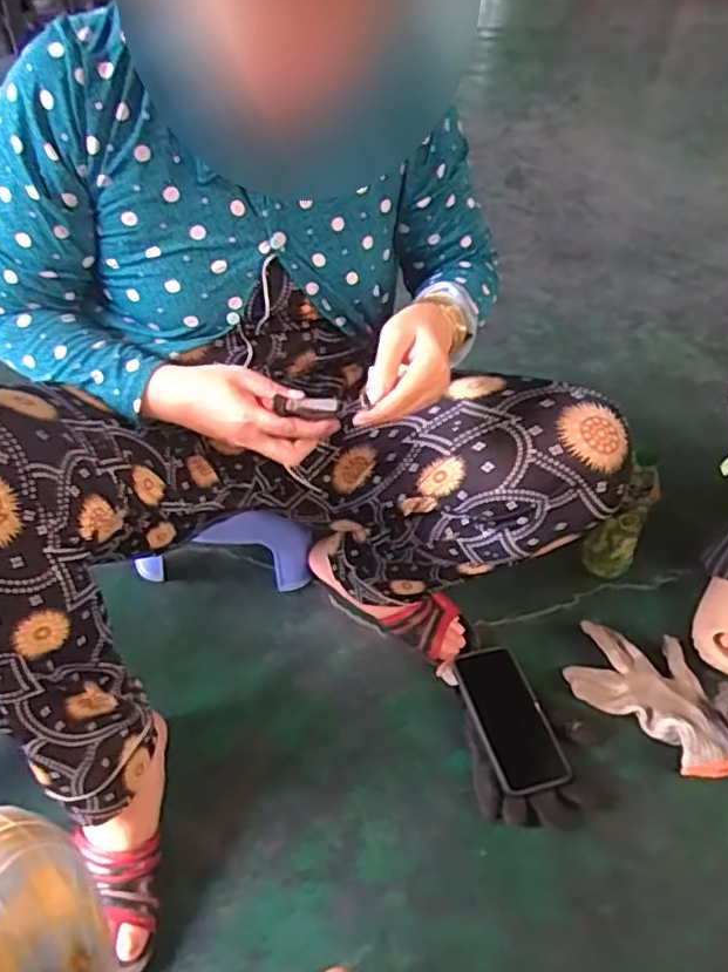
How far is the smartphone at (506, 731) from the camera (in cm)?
84.8
